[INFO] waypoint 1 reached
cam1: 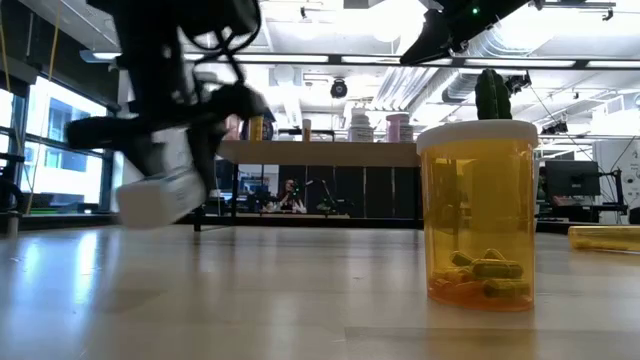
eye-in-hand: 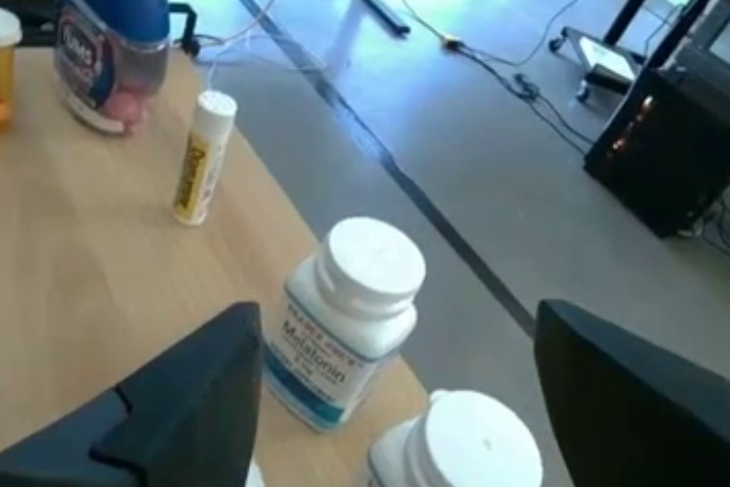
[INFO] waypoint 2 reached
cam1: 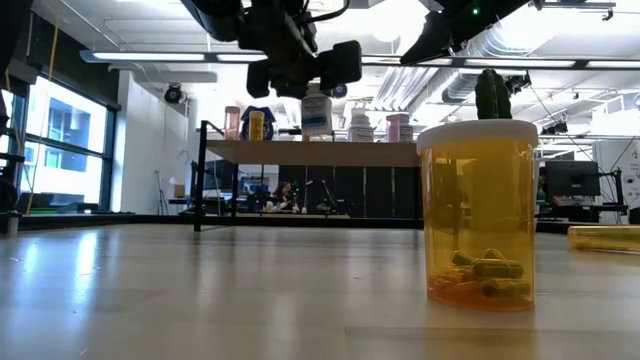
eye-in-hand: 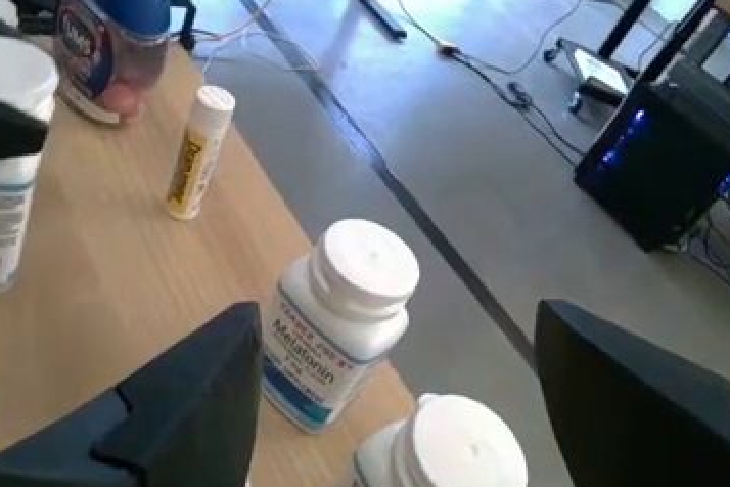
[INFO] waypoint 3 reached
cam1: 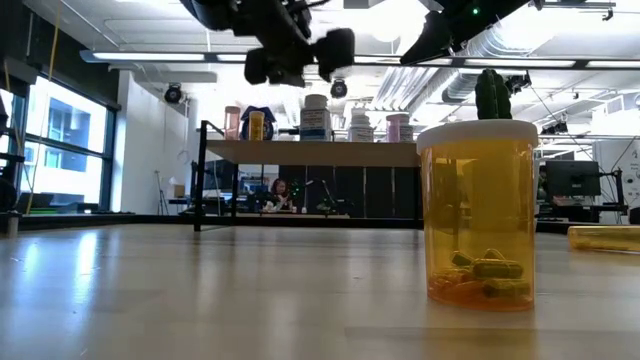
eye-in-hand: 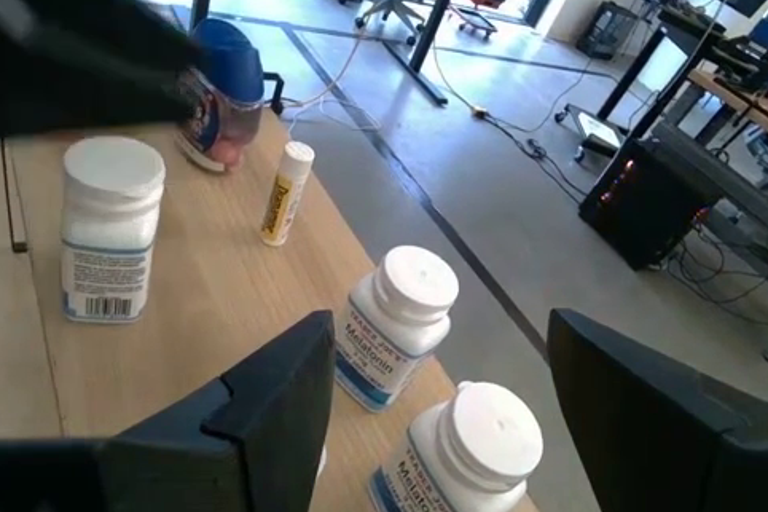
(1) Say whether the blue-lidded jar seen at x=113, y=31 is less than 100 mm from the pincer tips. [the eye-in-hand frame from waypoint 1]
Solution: No
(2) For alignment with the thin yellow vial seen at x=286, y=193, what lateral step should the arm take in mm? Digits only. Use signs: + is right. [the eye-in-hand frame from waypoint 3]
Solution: -79
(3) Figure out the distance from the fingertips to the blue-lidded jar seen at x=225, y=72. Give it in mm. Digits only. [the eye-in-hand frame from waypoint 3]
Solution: 274
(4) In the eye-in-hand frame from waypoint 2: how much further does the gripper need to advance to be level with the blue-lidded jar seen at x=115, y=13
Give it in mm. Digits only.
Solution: 243
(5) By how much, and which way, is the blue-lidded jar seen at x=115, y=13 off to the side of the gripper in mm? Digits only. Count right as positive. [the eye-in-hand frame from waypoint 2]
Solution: -125
